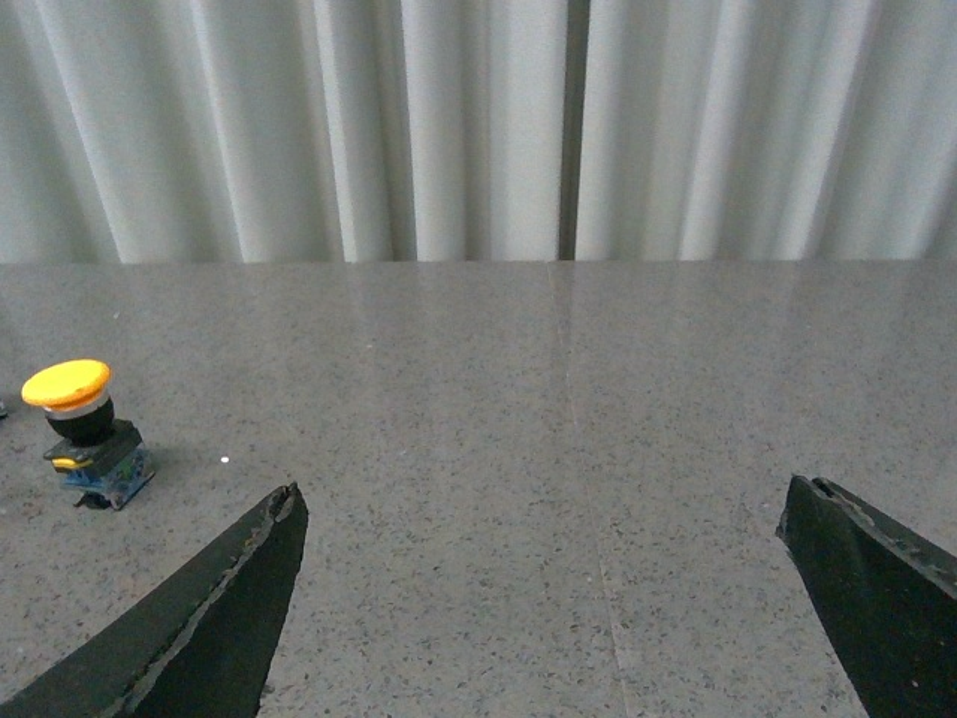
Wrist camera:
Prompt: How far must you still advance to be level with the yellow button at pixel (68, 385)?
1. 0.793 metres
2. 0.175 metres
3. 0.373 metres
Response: 2

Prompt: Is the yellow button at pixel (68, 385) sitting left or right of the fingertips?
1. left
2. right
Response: 1

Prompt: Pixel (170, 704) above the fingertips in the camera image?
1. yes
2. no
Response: 2

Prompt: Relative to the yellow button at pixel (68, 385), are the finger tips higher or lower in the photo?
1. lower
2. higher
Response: 1

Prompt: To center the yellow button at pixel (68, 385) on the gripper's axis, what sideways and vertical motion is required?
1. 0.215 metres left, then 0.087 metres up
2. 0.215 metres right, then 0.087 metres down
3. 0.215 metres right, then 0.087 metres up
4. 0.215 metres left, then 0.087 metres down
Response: 4

